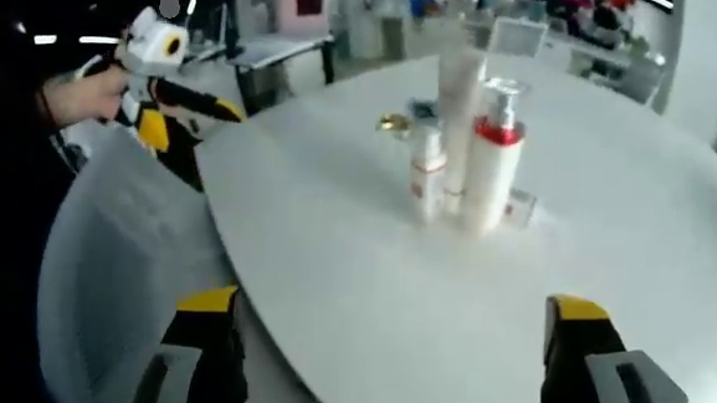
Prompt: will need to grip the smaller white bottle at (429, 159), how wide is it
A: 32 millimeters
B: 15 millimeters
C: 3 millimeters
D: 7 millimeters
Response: A

